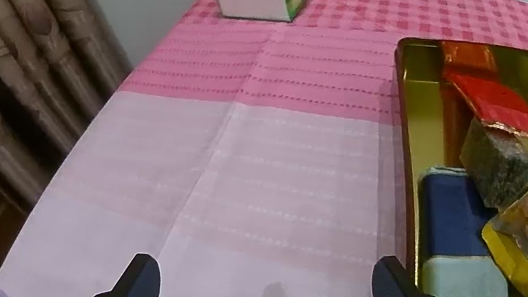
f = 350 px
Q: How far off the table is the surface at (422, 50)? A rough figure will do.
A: Measured up from the table, the surface at (422, 50) is at 0.04 m.
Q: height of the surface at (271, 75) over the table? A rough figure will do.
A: Measured up from the table, the surface at (271, 75) is at 0.00 m.
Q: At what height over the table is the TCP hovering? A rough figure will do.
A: To bring its tips level with the table, the hand must descend 0.08 m.
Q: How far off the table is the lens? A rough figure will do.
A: The lens's height over the table is 0.20 m.
